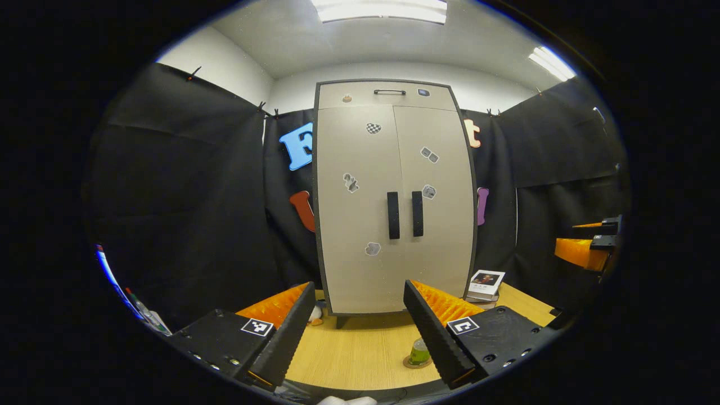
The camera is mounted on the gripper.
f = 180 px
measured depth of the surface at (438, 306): 3.8 inches
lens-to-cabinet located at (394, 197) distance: 19.3 inches
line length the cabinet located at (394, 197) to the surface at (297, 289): 15.9 inches
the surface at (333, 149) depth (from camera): 20.1 inches
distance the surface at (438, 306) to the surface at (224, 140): 41.8 inches
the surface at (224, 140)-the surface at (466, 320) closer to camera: the surface at (466, 320)
